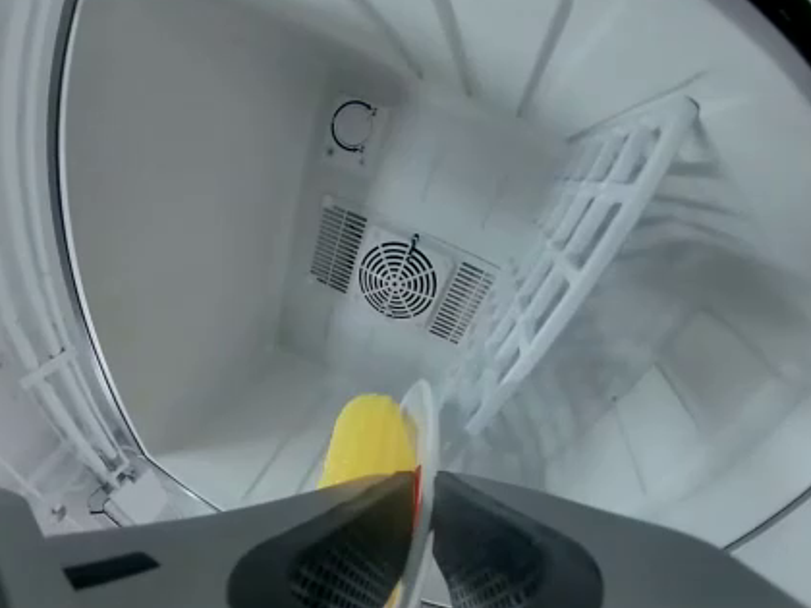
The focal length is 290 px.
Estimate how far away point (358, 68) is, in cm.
18.9
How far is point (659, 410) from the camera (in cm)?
20.3
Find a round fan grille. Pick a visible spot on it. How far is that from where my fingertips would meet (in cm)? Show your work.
Where the fingertips would meet: pixel (403, 465), depth ≈ 10.7 cm
Round fan grille: pixel (398, 282), depth ≈ 29.0 cm
Ahead = object depth - fingertip depth = 29.0 - 10.7 = 18.3 cm
Right of the fingertips ≈ -1.6 cm
Down from the fingertips ≈ -9.9 cm
Straight-line distance = √(ahead² + right² + down²) = √(18.3² + (-1.6)² + (-9.9)²) = 20.9 cm
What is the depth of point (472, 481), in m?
0.096
